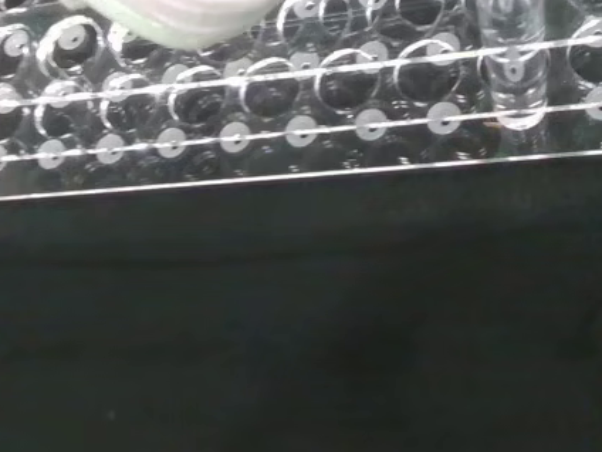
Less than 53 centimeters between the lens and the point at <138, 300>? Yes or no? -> Yes
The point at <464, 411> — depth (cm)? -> About 24.6 centimeters
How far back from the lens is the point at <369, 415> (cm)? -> About 25.4 centimeters
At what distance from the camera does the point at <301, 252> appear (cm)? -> About 27.6 centimeters
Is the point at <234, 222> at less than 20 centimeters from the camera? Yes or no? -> No
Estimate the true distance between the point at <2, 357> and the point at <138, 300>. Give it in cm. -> About 5.1 centimeters
